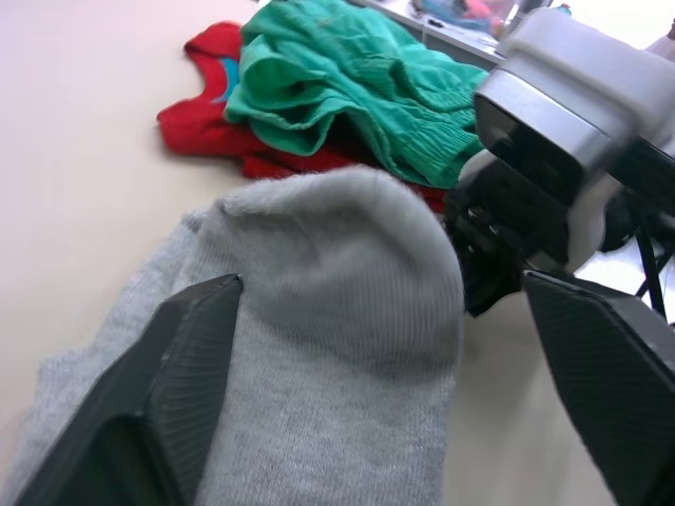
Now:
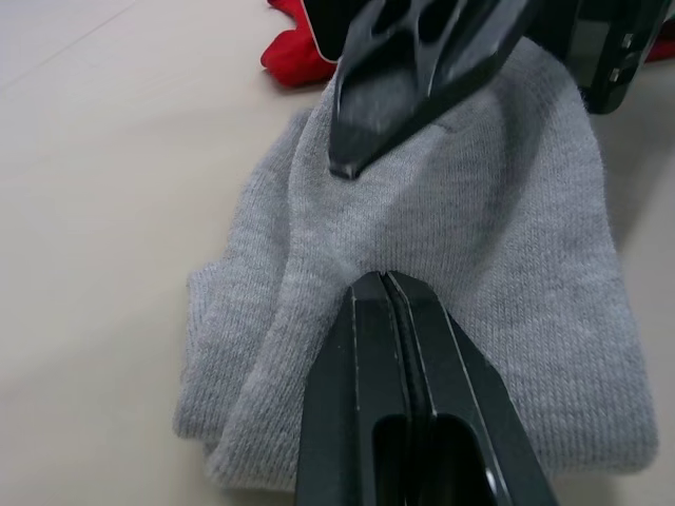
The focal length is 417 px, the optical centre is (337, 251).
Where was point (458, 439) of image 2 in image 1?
on the gripper
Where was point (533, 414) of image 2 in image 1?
out of view
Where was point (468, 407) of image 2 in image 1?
on the gripper
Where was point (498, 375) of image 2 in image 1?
on the gripper
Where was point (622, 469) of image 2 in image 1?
out of view
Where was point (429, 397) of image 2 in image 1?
on the gripper
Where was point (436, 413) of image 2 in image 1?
on the gripper
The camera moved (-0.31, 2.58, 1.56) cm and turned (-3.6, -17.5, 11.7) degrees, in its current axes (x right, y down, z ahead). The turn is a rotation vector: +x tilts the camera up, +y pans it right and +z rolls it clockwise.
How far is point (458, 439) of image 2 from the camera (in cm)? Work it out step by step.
In image 1: it moves with the camera, so can't triangulate
Depth by eye ~ 5.6 cm
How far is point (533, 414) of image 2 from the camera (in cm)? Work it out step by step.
In image 1: out of view, so can't triangulate
Depth by eye ~ 7.2 cm
